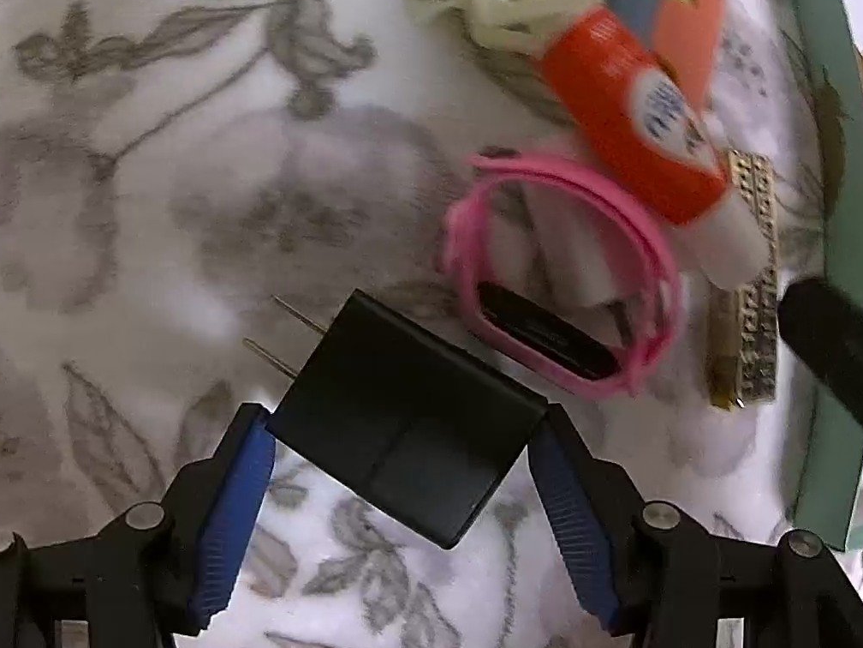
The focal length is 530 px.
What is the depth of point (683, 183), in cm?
10.2
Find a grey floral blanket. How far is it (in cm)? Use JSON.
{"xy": [78, 71], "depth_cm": 13.1}
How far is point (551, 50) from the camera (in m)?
0.10
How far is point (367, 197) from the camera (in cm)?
13.9
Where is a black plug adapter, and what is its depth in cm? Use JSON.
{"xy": [401, 416], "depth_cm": 11.0}
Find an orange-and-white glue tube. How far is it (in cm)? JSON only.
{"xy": [610, 83], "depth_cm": 10.0}
